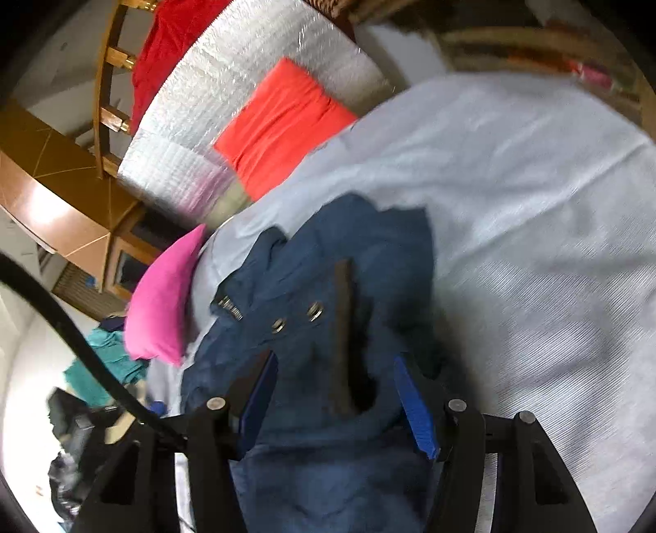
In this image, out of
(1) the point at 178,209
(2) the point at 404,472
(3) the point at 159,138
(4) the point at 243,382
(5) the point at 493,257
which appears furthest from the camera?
(1) the point at 178,209

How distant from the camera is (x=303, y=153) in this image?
60.1 centimetres

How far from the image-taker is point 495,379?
0.423ft

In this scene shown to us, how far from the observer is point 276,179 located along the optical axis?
2.143ft

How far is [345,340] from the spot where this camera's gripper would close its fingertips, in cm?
4.0

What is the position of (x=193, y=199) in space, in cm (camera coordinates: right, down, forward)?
(-58.1, -37.1, 89.3)

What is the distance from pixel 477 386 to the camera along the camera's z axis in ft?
0.445

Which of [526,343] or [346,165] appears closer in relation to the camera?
[526,343]

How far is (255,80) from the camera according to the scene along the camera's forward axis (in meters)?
0.590

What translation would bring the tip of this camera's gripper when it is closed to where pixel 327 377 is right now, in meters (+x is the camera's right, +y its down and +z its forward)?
(-0.005, 0.028, 0.044)

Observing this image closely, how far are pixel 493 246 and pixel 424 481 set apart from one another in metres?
0.173

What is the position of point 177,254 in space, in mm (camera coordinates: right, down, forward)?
(-431, -95, 600)

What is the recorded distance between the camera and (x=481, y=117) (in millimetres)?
223

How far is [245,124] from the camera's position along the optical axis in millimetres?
647

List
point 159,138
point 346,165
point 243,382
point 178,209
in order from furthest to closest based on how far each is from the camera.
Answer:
point 178,209, point 159,138, point 346,165, point 243,382

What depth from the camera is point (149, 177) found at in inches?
29.78

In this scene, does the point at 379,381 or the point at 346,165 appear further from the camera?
the point at 346,165

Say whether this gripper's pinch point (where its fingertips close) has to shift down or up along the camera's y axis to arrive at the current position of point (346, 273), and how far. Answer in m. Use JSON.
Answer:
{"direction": "up", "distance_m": 0.048}

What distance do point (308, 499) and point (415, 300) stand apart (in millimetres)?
184

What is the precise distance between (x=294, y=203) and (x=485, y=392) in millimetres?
444

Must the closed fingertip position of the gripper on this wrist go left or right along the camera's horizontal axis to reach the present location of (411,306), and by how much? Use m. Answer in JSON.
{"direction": "right", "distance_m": 0.052}

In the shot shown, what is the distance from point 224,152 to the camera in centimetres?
72.9

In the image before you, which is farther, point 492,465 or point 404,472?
point 404,472

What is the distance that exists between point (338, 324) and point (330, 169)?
34.7cm

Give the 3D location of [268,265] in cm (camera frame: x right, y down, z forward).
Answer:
(-8.9, -3.2, 34.1)

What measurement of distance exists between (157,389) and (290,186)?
73.3 centimetres

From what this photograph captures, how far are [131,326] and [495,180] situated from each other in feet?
2.826
